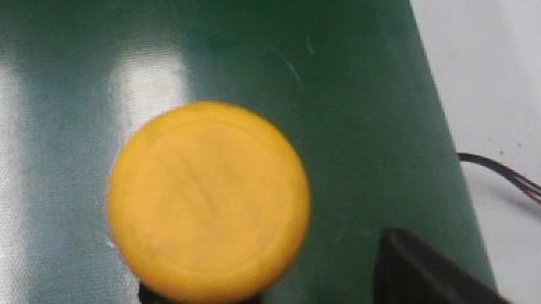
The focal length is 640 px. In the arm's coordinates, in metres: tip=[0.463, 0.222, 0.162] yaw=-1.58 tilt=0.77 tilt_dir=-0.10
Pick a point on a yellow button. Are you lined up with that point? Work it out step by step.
Yellow button: at (209, 190)
Going straight down, the gripper lands at: (191, 288)
Error right in the picture ≈ -0.001 m
Error up in the picture ≈ 0.007 m
Picture right, in the arm's axes = (cos(yaw), sin(yaw)) = (cos(-1.58), sin(-1.58)) = (-0.009, -1.000)
Picture up, in the arm's axes = (-sin(yaw), cos(yaw)) = (1.000, -0.009)
Move = error right × picture right + error up × picture up = -0.001 × (-0.009, -1.000) + 0.007 × (1.000, -0.009) = (0.007, 0.001) m
Target = tip + move = (0.463, 0.222) + (0.007, 0.001) = (0.470, 0.223) m
Distance to move = √(0.007² + 0.001²) = 0.007 m
Lined up (within 0.02 m)? 0.007 < 0.02, so yes
